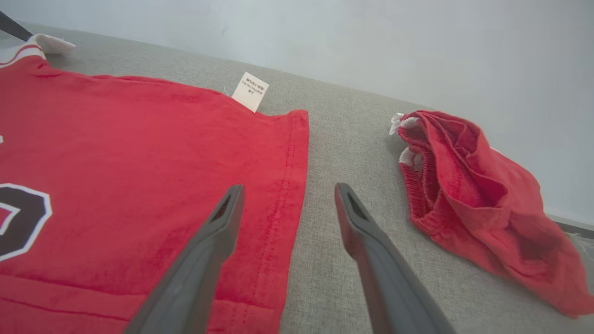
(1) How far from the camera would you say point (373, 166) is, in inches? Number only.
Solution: 8.3
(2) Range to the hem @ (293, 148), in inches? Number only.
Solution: 7.8
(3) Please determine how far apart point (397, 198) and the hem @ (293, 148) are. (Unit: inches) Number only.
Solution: 3.8
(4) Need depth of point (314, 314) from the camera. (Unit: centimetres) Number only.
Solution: 12.1
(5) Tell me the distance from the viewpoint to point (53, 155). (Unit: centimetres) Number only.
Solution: 14.8
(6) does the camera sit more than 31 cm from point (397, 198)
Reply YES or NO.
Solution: NO
